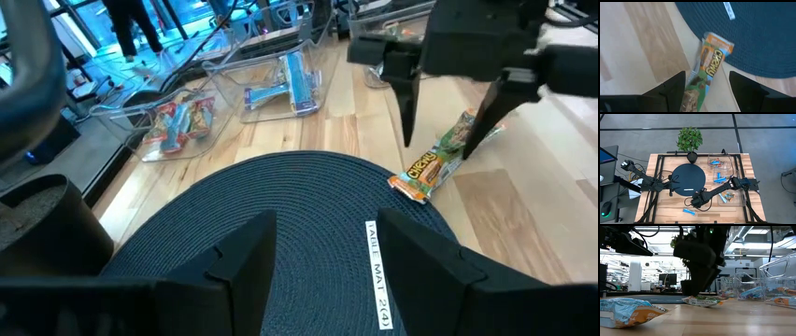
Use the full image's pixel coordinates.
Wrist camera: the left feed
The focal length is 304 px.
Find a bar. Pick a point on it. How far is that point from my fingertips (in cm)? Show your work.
Where the fingertips would meet: pixel (329, 224), depth ~ 11.0 cm
Bar: pixel (447, 153), depth ~ 29.3 cm
Ahead = object depth - fingertip depth = 29.3 - 11.0 = 18.3 cm
Right of the fingertips ~ 13.2 cm
Down from the fingertips ~ -3.6 cm
Total distance = sqrt(ahead**2 + right**2 + down**2) = sqrt(18.3**2 + 13.2**2 + (-3.6)**2) = 22.8 cm
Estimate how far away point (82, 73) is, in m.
3.730
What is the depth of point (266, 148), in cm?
42.7
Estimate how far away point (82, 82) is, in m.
3.691
